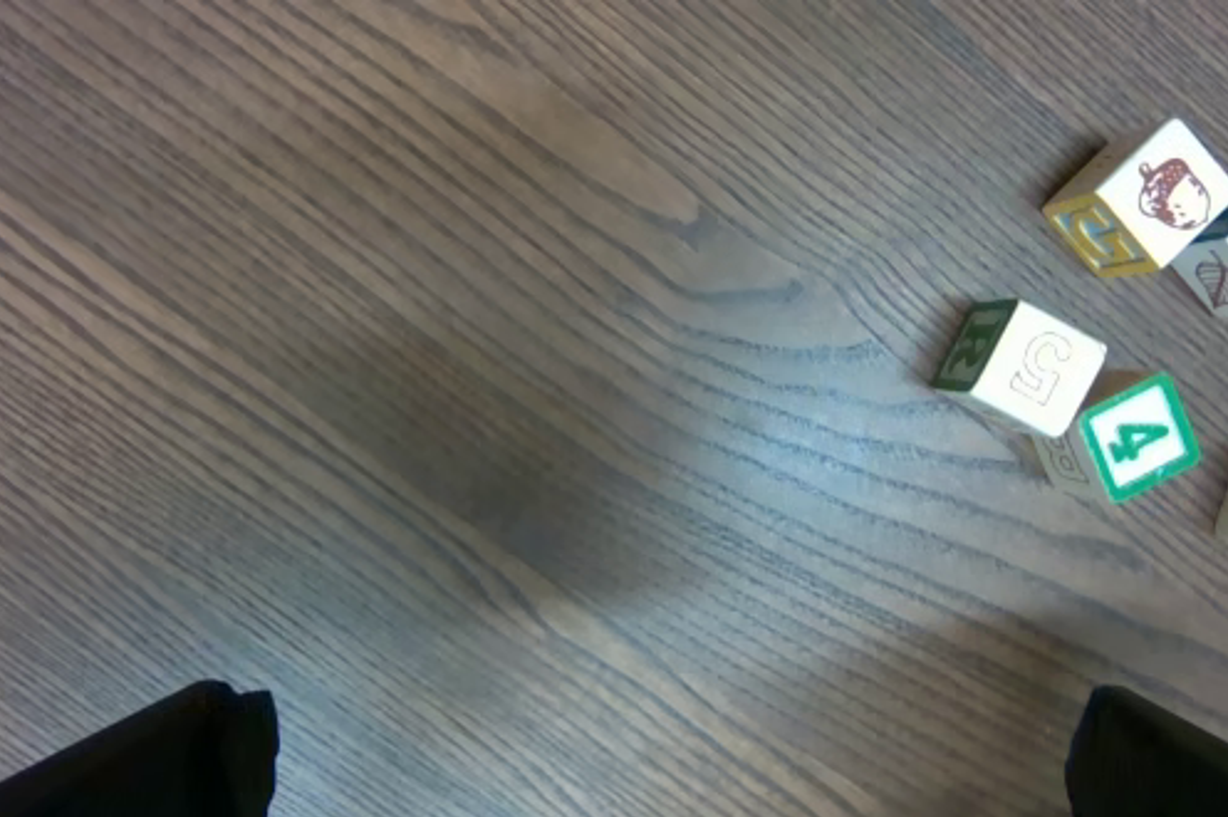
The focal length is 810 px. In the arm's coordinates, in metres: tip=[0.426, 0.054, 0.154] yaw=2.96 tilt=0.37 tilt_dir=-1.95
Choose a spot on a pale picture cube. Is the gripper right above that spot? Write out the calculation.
Pale picture cube: pixel (1021, 367)
Where the gripper would land: (598, 509)
Error right in the image ≈ 0.117 m
Error up in the image ≈ 0.046 m
Image right, in the arm's axes = (cos(yaw), sin(yaw)) = (cos(2.96), sin(2.96)) = (-0.984, 0.181)
Image up, in the arm's axes = (-sin(yaw), cos(yaw)) = (-0.181, -0.984)
Move = error right * image right + error up * image up = 0.117 * (-0.984, 0.181) + 0.046 * (-0.181, -0.984) = (-0.123, -0.024) m
Goal = tip + move = (0.426, 0.054) + (-0.123, -0.024) = (0.303, 0.030) m
Distance to move = sqrt((-0.123)^2 + (-0.024)^2) = 0.125 m
Lined up (within 0.02 m)? 0.125 >= 0.02, so no
